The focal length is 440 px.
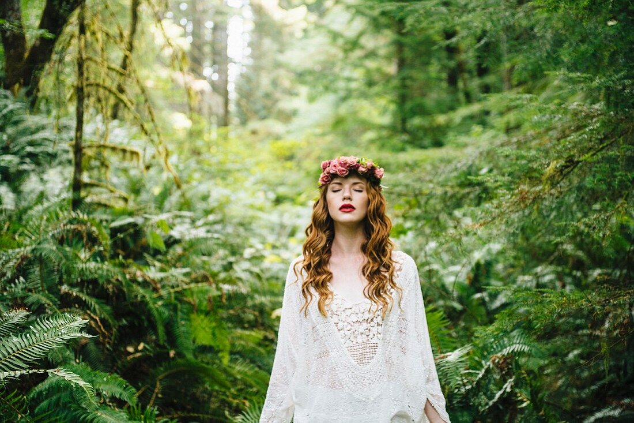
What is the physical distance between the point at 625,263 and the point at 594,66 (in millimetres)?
1698

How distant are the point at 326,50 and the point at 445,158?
7.73 meters

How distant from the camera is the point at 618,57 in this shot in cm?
289

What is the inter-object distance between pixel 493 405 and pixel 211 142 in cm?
704

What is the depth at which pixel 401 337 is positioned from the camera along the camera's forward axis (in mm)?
2459

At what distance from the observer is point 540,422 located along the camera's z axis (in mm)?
3180

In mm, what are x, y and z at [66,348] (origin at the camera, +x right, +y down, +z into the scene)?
(-1823, 995, 3182)

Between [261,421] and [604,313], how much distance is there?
2154 millimetres

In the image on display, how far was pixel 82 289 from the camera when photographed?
3.88 m

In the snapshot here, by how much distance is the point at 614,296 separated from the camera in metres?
2.63

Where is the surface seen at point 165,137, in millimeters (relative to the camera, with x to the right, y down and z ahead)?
(-2967, -1458, 8570)

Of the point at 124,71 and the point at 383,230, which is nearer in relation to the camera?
the point at 383,230

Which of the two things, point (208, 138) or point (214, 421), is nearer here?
point (214, 421)

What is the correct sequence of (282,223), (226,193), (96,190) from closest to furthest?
1. (96,190)
2. (226,193)
3. (282,223)

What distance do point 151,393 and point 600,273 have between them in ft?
15.0

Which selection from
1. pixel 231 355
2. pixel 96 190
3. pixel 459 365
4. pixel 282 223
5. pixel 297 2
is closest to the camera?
pixel 459 365

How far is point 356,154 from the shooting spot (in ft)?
29.4

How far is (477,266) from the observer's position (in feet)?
16.5

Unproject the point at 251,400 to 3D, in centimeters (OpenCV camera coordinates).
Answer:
(-64, 181, 421)

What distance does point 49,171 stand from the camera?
526cm

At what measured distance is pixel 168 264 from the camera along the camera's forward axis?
487 cm

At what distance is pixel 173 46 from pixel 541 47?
3.68m

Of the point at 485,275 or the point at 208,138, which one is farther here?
the point at 208,138
